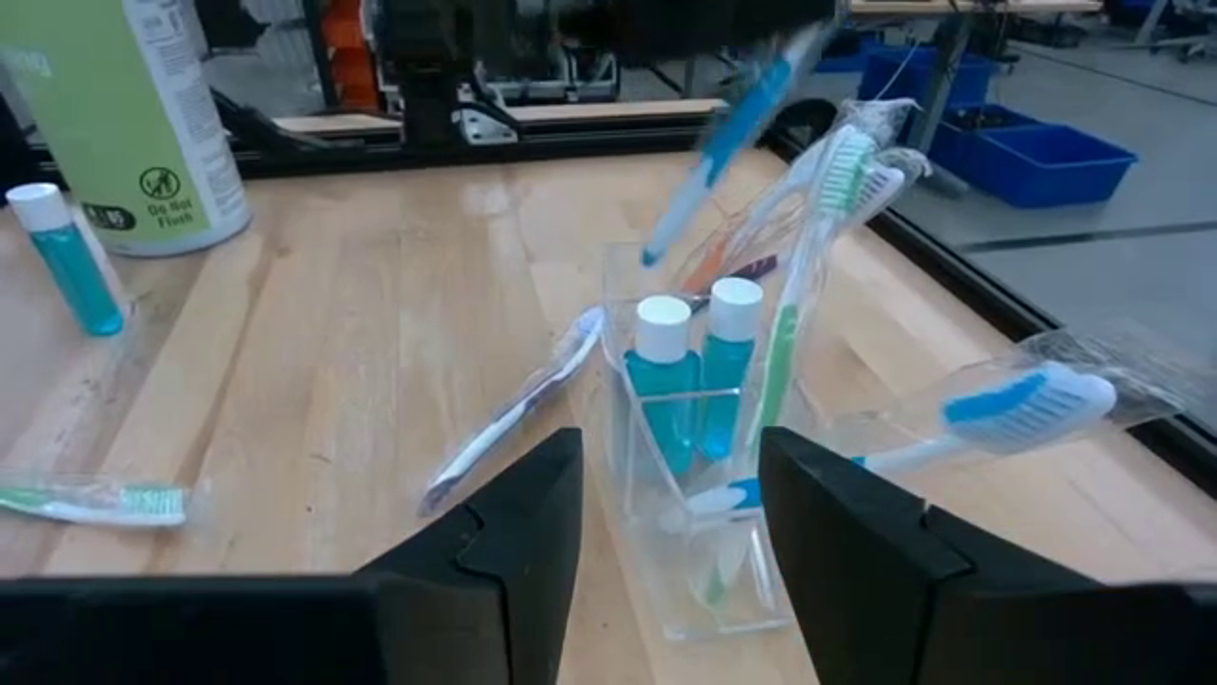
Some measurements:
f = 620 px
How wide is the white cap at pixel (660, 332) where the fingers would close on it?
I'd say 2 centimetres.
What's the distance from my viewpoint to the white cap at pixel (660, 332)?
Roughly 24 centimetres.
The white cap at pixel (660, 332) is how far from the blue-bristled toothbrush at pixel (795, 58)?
About 12 centimetres.
